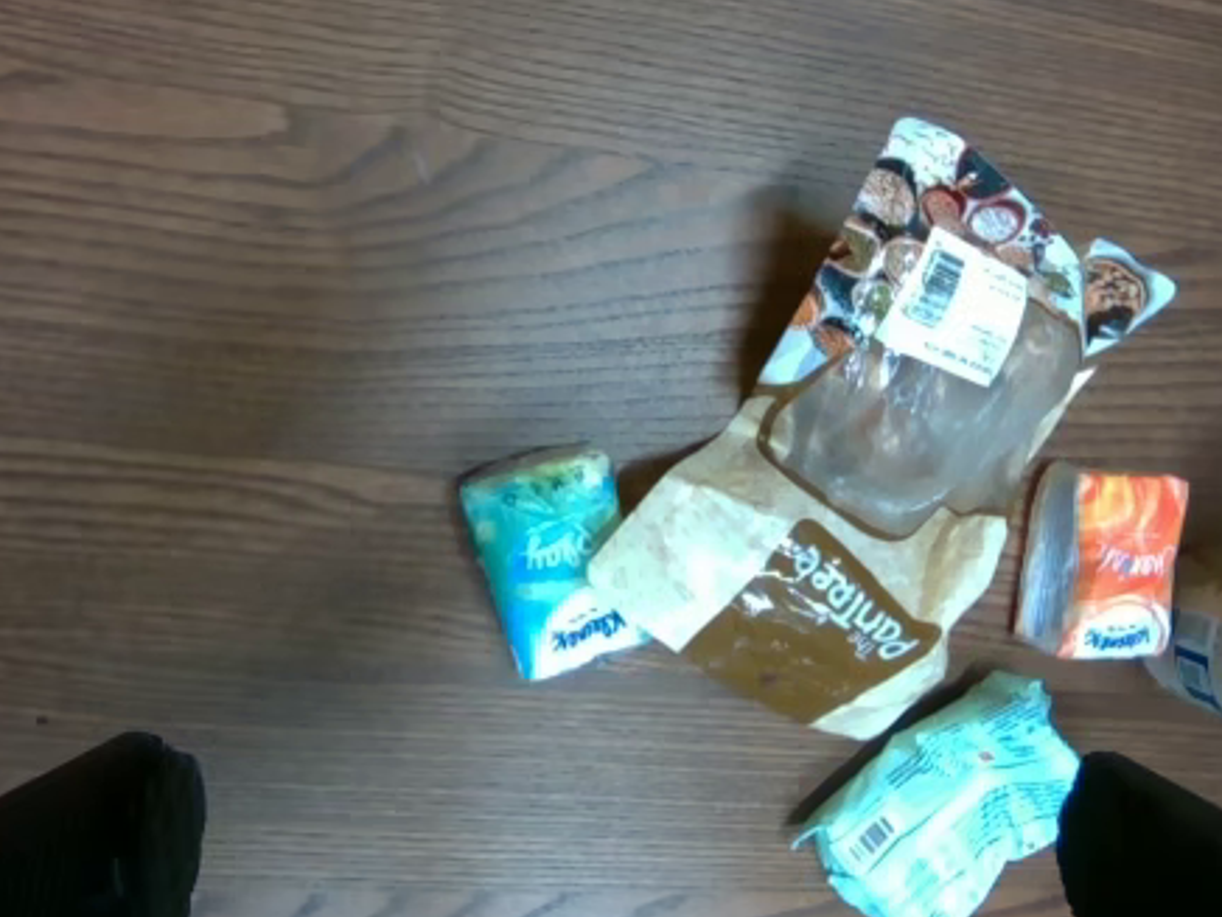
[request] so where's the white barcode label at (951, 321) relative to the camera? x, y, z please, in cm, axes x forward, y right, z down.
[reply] (29.7, 10.7, -4.8)
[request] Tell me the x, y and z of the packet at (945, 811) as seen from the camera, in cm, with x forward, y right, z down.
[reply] (36.1, 12.8, 13.6)
